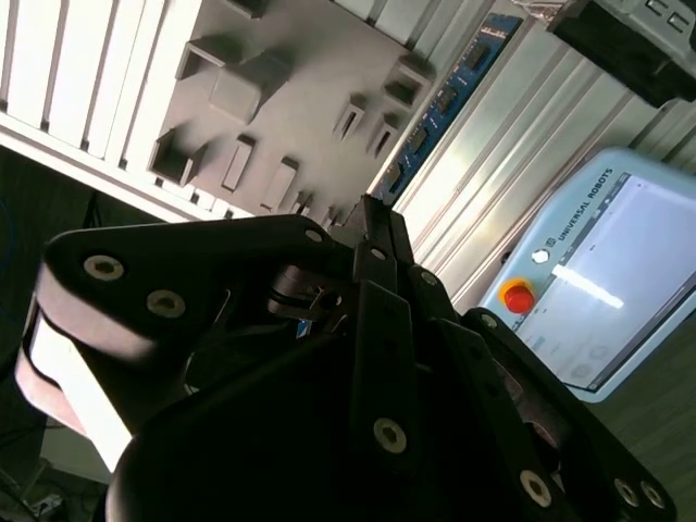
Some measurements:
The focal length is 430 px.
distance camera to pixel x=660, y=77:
246mm
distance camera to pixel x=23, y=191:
1368mm
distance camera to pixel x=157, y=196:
466mm
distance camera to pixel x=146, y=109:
416mm
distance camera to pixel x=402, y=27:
370mm
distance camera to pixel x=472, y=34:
371mm
